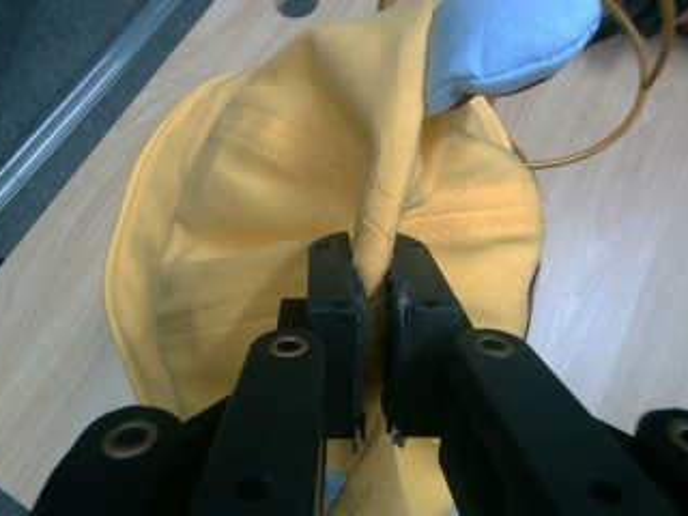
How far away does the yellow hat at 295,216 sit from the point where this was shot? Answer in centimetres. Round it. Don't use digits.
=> fifteen centimetres
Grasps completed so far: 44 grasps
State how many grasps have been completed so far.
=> So far, 44 grasps have been completed.
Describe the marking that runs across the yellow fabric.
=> Lines of stitching
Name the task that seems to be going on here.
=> Gripping a piece of fabric
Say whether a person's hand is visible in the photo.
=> No, there is no person's hand in view.
